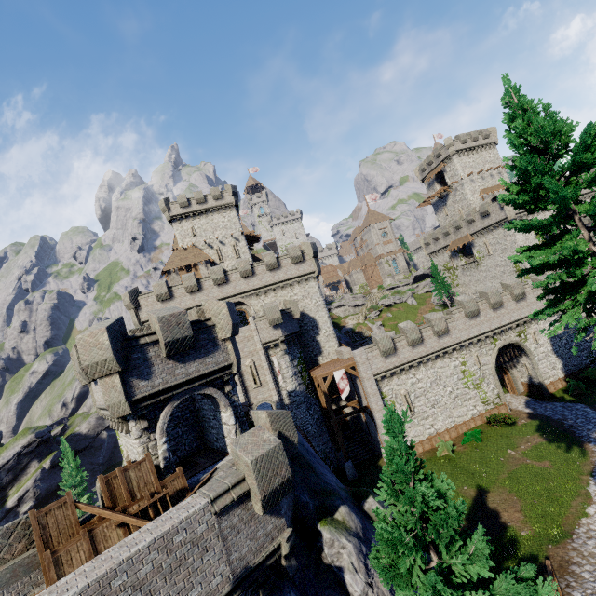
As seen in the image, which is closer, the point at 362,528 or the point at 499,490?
the point at 362,528

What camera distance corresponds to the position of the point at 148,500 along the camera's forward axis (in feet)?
36.0

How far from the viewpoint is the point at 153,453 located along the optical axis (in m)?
12.5

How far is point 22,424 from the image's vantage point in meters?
75.1

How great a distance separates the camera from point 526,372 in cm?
3262

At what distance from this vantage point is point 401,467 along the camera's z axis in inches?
324

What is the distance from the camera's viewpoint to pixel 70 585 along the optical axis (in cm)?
706

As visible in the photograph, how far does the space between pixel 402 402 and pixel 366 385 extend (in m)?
4.24

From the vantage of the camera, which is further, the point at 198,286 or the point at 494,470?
the point at 198,286

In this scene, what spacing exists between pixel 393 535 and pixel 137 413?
10175 mm

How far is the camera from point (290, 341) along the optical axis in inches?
1203

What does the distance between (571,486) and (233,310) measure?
23.9 meters

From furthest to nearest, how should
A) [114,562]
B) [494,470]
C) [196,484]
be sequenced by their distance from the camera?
[494,470] → [196,484] → [114,562]

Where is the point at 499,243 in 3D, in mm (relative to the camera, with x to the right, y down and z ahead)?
(30889, -8347, 45656)

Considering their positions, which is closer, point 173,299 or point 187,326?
point 187,326

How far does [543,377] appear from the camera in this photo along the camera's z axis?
31.4 meters

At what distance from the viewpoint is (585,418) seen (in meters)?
25.2

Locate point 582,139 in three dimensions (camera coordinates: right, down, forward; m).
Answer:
(9.74, -5.44, 10.20)

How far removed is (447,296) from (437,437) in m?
33.5

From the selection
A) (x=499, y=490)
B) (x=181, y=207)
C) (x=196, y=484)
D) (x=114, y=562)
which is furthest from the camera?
(x=181, y=207)

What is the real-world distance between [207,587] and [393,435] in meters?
6.80

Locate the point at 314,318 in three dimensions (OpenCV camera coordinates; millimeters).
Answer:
(1882, 2312, 34406)

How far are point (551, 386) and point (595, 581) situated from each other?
23.3 m
